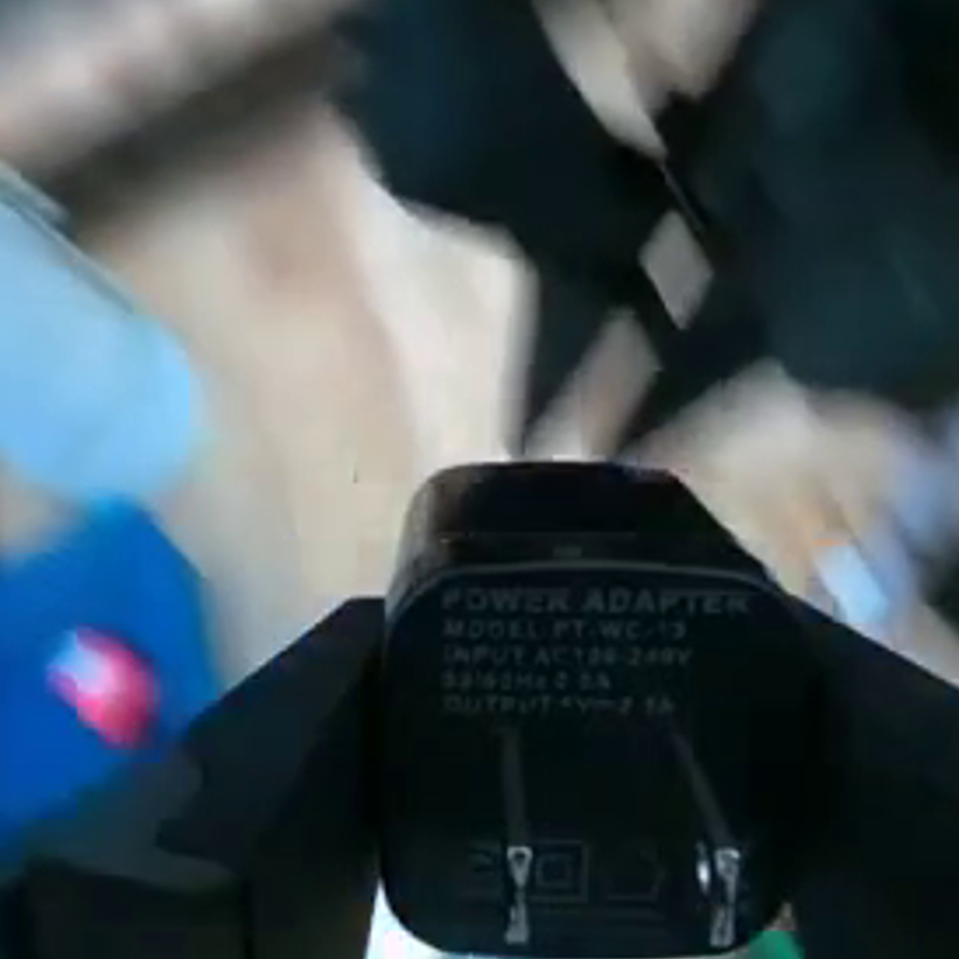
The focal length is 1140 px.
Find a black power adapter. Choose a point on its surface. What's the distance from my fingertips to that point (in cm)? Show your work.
Where the fingertips would meet: at (581, 650), depth ≈ 11.0 cm
Black power adapter: at (568, 754), depth ≈ 8.3 cm
Forward = object depth − fingertip depth = 8.3 − 11.0 = -2.7 cm
Right of the fingertips ≈ -0.3 cm
Down from the fingertips ≈ 0.3 cm
Distance = √(forward² + right² + down²) = √((-2.7)² + (-0.3)² + 0.3²) = 2.7 cm
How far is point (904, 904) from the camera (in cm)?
7.8
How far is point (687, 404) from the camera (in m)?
0.31
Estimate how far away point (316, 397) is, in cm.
53.9
